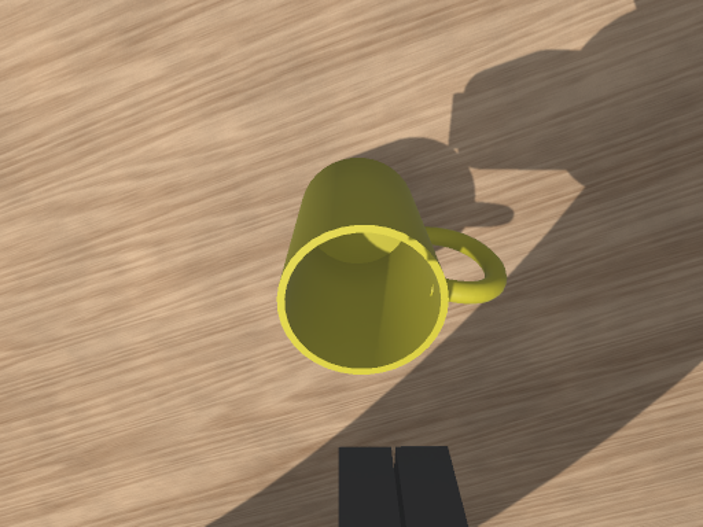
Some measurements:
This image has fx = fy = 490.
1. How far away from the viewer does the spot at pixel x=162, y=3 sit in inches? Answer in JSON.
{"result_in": 9.5}
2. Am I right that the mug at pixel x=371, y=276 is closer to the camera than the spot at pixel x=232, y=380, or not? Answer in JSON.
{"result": true}
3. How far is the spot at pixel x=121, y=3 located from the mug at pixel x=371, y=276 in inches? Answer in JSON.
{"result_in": 7.5}
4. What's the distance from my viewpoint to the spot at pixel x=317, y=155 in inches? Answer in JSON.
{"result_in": 10.8}
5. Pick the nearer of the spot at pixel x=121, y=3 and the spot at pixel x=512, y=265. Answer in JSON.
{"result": "spot at pixel x=121, y=3"}
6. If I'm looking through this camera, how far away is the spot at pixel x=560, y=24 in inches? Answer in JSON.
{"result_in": 9.7}
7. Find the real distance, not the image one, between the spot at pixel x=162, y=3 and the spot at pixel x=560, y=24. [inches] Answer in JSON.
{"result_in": 7.9}
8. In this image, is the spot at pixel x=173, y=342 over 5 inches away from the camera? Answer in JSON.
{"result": true}
